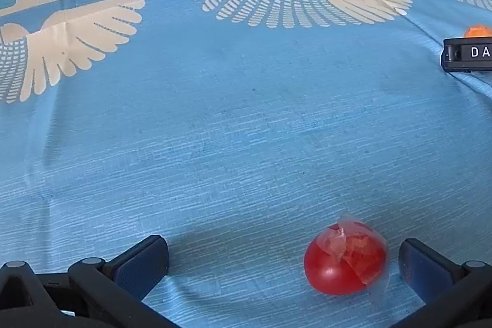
Compared to the blue cloth seen at x=229, y=140, which way vertically is the tomato seen at x=344, y=257 in the image, down or up?
down
To reach where the tomato seen at x=344, y=257 sits, must the blue cloth seen at x=229, y=140 move closer to the camera or farther from the camera?
closer
Considering the gripper fingers open to 0.016 meters, is the tomato seen at x=344, y=257 narrow enough to fit between them?
no
Toward which side of the frame must the tomato seen at x=344, y=257 be moved to get to the blue cloth seen at x=229, y=140? Say left or right.
left
